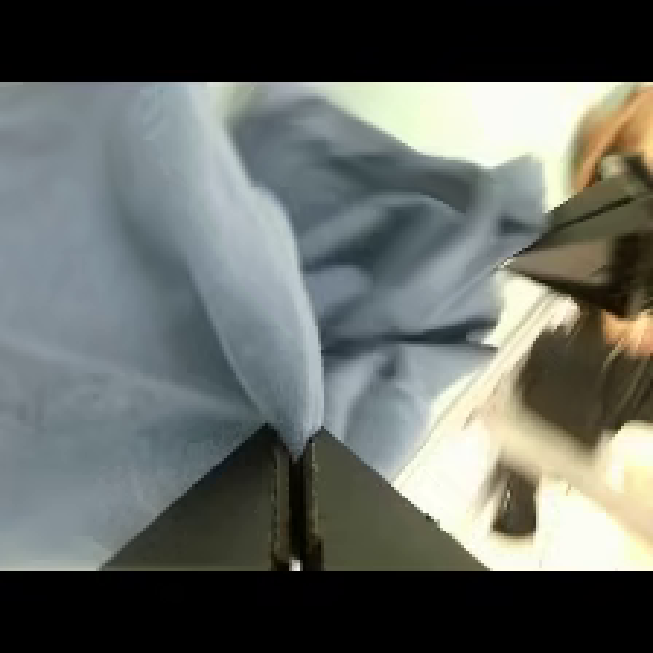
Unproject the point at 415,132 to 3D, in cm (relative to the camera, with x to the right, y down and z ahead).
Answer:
(7.8, -14.3, 48.9)

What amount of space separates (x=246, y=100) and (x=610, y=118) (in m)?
0.495

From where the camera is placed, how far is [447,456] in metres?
0.612

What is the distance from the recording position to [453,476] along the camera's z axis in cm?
62.7

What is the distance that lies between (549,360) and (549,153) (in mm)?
208

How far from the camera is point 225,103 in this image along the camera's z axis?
0.362m

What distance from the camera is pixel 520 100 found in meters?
0.586

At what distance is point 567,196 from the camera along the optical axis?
699mm

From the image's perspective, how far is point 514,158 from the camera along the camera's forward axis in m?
0.601

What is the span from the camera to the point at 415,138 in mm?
490

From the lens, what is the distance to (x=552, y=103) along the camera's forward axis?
638 mm

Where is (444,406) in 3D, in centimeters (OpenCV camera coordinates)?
(11.9, 5.8, 59.4)

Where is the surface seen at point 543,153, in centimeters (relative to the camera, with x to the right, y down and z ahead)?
(22.1, -17.0, 64.5)

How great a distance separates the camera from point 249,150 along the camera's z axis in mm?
376
